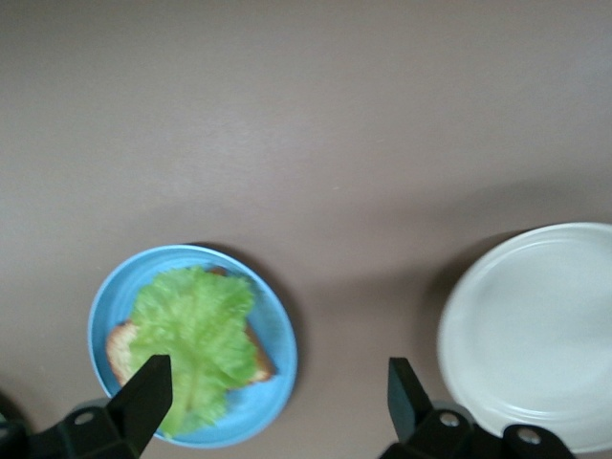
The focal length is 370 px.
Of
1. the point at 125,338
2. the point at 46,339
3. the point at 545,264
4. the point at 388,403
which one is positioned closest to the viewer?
the point at 388,403

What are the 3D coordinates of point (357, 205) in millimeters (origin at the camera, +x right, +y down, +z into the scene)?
(42, -23, 325)

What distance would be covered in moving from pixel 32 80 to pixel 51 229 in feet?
0.461

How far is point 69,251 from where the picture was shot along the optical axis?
36.6 cm

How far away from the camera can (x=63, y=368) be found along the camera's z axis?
1.272 feet

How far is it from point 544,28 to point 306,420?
39.9 cm

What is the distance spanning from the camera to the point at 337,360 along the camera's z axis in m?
0.349

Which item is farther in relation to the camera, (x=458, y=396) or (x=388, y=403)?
(x=458, y=396)

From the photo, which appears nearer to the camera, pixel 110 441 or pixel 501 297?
pixel 110 441

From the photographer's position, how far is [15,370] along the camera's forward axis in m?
0.395

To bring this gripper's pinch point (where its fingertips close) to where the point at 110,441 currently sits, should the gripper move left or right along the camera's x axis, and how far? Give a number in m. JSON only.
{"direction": "left", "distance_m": 0.041}

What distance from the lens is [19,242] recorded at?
1.218ft

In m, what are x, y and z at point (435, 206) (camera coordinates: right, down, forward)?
(0.108, -0.022, 0.316)

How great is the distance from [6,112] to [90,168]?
0.098 m

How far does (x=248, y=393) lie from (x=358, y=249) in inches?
6.89

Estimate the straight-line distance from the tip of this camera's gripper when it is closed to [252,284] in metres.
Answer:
0.172

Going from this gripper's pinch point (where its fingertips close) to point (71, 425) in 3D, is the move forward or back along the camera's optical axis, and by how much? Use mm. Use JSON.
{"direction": "back", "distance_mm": 62}

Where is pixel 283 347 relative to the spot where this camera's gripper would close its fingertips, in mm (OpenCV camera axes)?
(-12, 47, 176)

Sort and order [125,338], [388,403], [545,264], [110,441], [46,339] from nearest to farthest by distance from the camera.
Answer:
[110,441] < [388,403] < [545,264] < [125,338] < [46,339]

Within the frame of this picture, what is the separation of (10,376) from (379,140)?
457 mm

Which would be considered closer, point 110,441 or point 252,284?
point 110,441

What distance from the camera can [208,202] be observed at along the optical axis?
34.1 centimetres

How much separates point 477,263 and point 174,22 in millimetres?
328

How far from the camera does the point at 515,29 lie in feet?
0.947

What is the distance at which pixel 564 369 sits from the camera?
0.317 m

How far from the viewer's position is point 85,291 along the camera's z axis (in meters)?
0.371

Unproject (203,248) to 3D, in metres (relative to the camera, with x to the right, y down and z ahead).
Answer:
(-0.091, 0.015, 0.320)
